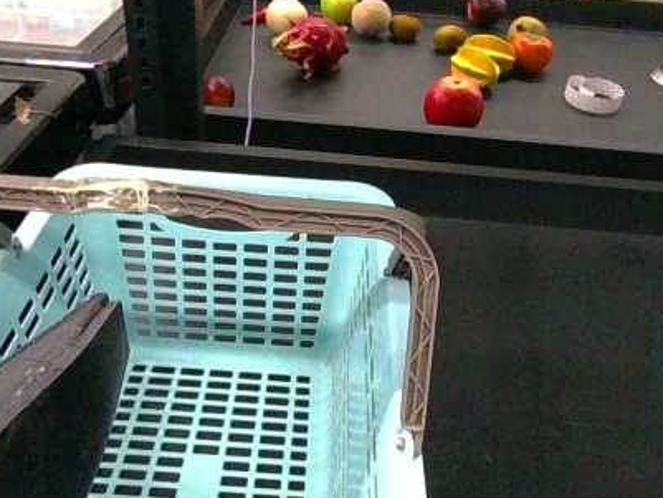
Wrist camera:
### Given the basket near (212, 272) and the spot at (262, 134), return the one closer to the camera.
The basket near (212, 272) is closer to the camera.

